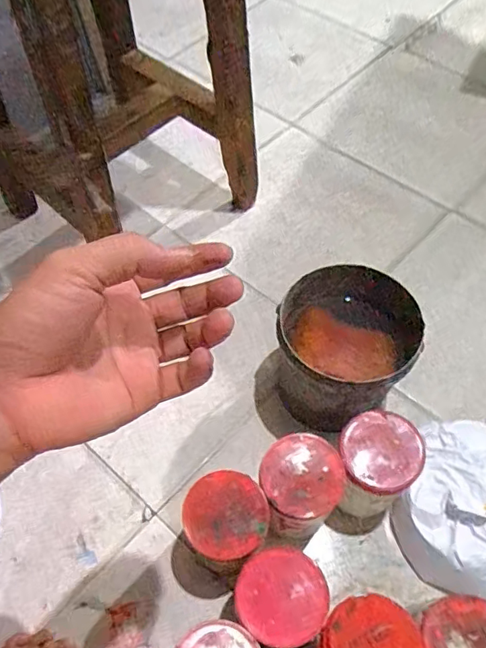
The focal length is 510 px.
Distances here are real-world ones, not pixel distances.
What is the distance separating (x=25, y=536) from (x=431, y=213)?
0.927m

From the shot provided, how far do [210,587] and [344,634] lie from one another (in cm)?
22.1

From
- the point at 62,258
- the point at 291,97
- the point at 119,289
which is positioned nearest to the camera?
the point at 62,258

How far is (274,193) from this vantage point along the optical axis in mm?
1070

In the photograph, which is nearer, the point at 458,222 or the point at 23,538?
the point at 23,538

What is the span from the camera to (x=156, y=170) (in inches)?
43.44

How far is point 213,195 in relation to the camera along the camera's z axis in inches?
42.57

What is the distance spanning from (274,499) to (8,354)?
0.441 metres

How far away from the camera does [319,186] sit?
1.085 metres

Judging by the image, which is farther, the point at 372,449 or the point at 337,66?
the point at 337,66

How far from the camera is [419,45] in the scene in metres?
1.353

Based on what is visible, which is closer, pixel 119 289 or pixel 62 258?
pixel 62 258

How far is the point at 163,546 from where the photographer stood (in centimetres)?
68.4

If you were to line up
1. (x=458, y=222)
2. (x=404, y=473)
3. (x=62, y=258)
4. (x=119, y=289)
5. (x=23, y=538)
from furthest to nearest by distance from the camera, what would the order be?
(x=458, y=222) → (x=23, y=538) → (x=404, y=473) → (x=119, y=289) → (x=62, y=258)

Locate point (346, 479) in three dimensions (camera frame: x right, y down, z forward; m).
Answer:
(0.123, 0.187, 0.599)

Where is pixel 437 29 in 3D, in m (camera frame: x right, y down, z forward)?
(0.485, -0.732, 1.383)

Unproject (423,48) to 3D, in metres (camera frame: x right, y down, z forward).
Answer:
(0.439, -0.665, 1.340)

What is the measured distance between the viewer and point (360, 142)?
1.179 metres

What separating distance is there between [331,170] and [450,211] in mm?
252

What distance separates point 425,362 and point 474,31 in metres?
1.006

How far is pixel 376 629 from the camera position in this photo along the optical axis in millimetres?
496

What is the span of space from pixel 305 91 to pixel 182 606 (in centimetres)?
113.5

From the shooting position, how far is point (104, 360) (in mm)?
264
